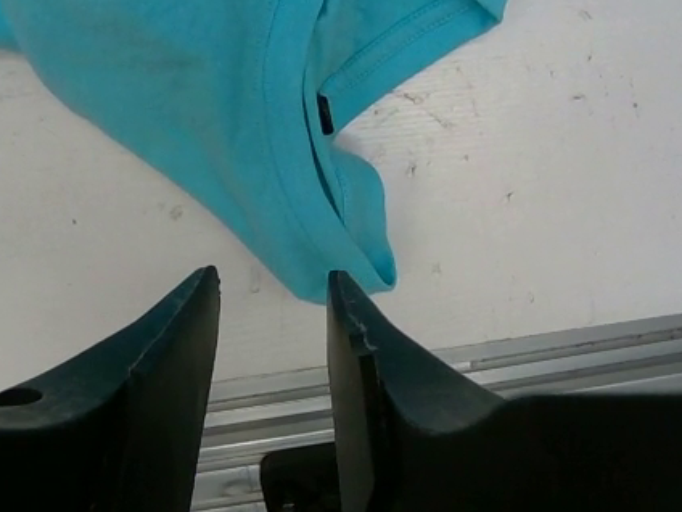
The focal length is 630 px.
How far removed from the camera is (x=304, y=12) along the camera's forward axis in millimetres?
226

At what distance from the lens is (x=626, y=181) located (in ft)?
1.05

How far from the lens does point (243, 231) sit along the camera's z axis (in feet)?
0.90

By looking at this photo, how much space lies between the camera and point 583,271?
342mm

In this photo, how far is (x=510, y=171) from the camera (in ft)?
1.02

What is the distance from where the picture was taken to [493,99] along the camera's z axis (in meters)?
0.29

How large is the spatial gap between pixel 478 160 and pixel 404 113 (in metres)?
0.04

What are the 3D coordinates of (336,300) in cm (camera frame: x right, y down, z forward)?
(-0.1, 0.9, 12.8)

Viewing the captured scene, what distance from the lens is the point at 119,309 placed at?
0.32 metres

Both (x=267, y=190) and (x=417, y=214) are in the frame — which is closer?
(x=267, y=190)

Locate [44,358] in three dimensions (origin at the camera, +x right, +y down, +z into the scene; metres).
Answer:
(-0.155, 0.053, 0.322)

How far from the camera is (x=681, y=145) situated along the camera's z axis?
31.6 cm

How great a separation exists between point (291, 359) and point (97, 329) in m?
0.10

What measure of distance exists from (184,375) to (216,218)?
7.91 inches

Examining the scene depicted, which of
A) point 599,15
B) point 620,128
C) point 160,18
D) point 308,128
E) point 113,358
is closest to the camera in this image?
point 113,358

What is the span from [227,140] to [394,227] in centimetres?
10.8

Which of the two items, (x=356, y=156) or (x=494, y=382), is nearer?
(x=356, y=156)

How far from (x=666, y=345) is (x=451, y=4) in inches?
9.40

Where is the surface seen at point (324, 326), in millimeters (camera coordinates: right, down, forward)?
(-9, 37, 336)

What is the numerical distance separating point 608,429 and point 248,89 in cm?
21.4

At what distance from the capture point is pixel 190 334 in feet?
0.37

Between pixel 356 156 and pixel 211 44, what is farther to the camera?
pixel 356 156

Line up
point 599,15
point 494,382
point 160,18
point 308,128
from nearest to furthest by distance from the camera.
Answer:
point 160,18
point 308,128
point 599,15
point 494,382
